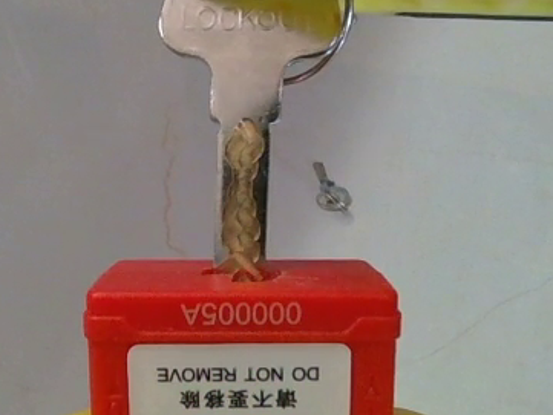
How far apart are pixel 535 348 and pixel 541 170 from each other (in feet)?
0.348

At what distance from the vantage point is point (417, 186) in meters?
0.305

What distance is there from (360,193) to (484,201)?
5.9cm

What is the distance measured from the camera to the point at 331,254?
0.276m

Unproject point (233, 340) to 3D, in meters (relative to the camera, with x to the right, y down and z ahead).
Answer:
(-0.005, 0.016, 0.071)

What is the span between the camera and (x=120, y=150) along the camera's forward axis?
32.9 centimetres

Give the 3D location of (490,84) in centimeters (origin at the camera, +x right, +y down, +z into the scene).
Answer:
(12.5, -7.2, 36.3)

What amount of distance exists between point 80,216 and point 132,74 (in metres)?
0.124

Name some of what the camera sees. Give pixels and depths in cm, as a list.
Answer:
- flat silvery metal key [241, 144]: 7.9 cm

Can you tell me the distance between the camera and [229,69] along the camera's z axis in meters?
0.081

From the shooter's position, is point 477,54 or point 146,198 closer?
point 146,198

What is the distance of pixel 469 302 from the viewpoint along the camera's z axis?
0.257 m

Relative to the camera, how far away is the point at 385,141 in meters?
0.330

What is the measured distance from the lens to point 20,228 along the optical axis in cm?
29.0

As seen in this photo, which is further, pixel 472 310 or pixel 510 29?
pixel 510 29

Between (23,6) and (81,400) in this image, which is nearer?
(81,400)

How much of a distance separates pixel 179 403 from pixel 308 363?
0.016 m

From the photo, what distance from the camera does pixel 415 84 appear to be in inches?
14.36
